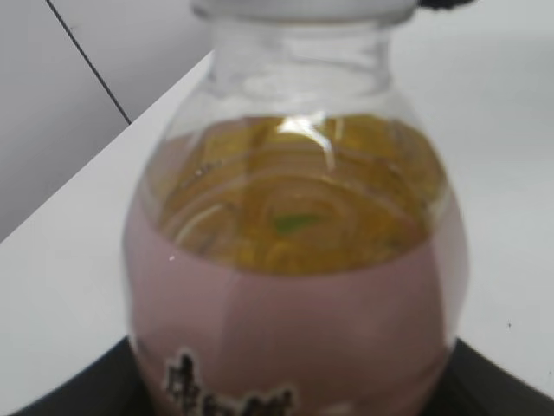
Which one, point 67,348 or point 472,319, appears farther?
point 67,348

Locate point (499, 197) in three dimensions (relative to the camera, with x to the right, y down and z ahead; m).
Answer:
(0.144, 0.002, 0.279)

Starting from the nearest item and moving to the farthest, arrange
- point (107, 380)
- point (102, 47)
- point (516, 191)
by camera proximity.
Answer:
point (107, 380) → point (516, 191) → point (102, 47)

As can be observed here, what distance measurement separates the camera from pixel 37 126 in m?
0.486

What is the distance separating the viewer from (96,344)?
0.289 metres

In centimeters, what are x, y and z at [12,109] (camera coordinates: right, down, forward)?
(-28.4, -9.0, 46.1)

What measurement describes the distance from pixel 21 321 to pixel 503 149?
37.7cm

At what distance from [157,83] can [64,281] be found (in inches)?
13.46

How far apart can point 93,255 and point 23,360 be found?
89 millimetres

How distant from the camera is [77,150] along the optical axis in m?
0.533

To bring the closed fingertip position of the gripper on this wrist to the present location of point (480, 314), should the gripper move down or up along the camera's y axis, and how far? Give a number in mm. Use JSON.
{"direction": "down", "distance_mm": 29}

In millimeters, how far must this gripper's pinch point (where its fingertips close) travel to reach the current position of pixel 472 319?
153

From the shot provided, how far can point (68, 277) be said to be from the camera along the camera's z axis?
1.123 ft

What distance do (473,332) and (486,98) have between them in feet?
0.671

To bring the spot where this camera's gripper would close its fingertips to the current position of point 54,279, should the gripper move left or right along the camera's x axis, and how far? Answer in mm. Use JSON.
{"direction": "left", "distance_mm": 182}

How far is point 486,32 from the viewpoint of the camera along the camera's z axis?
1.348ft

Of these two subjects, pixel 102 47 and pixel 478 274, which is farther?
pixel 102 47

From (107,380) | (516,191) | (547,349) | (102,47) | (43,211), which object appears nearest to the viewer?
(107,380)

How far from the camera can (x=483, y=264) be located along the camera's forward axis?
25.0cm

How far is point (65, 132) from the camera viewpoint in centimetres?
51.5

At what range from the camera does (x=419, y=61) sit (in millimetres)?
411

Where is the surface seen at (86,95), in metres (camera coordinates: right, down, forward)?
(-0.233, -0.120, 0.524)

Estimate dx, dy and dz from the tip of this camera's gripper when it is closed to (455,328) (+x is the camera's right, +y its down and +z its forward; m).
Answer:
(0.094, 0.038, 0.112)

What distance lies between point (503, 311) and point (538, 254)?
1.71 inches

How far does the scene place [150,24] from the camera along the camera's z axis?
0.569 m

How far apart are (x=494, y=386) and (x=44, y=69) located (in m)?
0.529

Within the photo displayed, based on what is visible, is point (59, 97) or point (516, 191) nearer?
point (516, 191)
